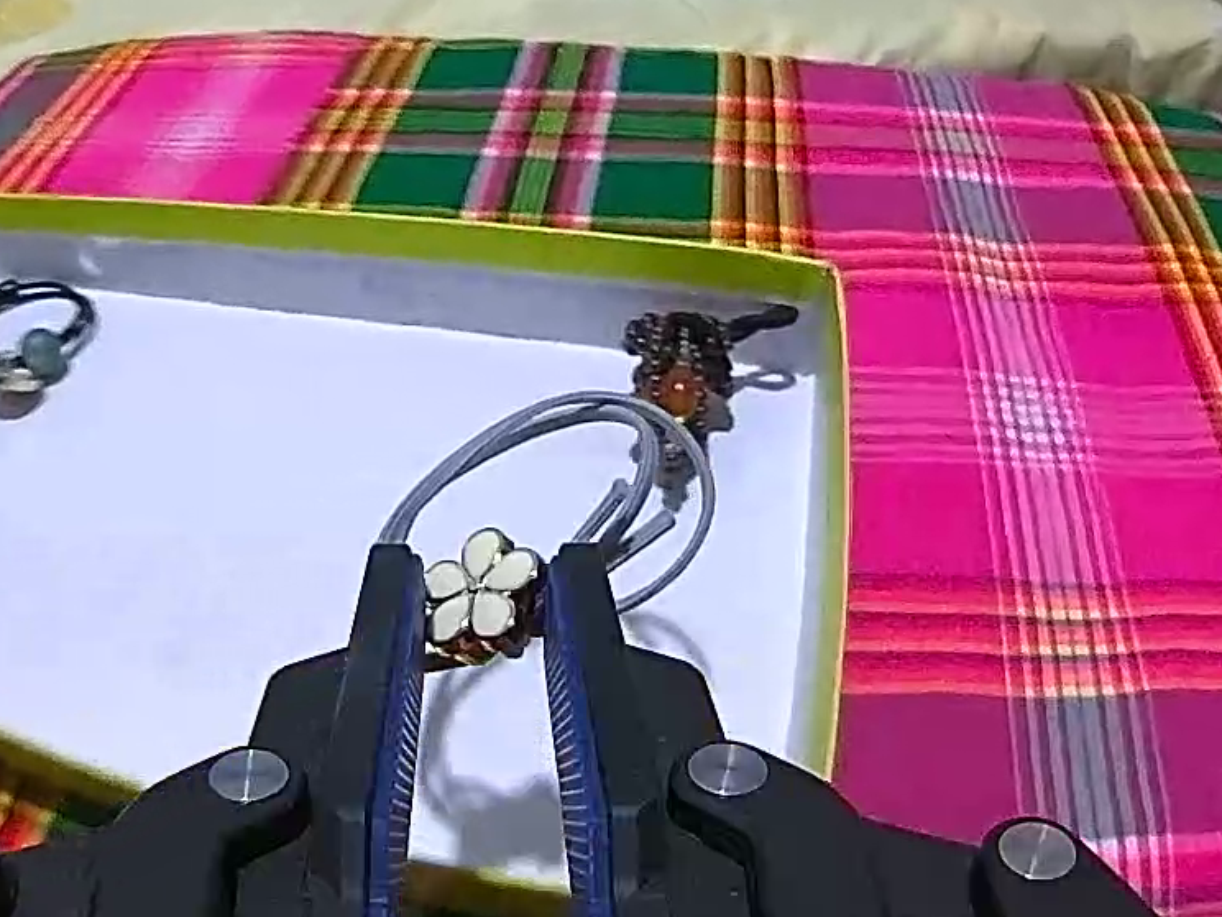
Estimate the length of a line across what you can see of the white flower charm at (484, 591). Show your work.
Physical size ≈ 1.7 cm
Endpoints: (484, 528), (484, 661)
Apparent size = 661 − 528 = 133 px
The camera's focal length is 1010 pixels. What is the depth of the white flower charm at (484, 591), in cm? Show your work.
Distance = focal length × physical size ÷ apparent size = 1010 × 1.7 ÷ 133 = 12.9 cm
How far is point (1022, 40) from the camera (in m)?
0.537
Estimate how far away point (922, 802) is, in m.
0.159
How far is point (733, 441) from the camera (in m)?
0.231
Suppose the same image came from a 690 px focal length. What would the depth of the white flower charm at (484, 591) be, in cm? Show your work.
Distance = focal length × physical size ÷ apparent size = 690 × 1.7 ÷ 133 = 8.8 cm
